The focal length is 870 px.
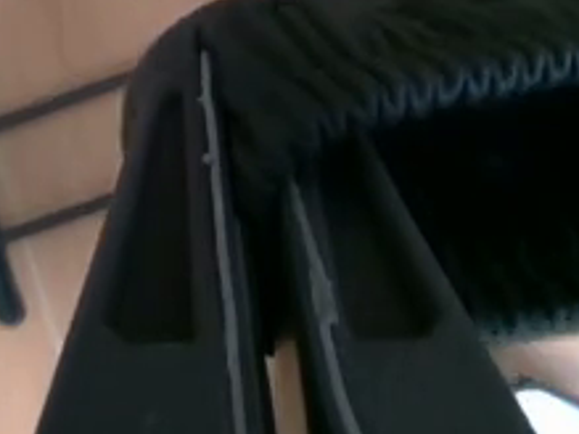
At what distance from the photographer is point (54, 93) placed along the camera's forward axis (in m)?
1.27

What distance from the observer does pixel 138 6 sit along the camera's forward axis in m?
1.30

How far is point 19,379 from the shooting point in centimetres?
123.1

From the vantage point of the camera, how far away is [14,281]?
1.24m

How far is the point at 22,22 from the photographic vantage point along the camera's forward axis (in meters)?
1.28

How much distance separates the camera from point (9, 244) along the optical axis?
1248 mm

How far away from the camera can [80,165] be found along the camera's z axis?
1270 millimetres

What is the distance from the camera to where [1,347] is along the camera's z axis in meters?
1.23
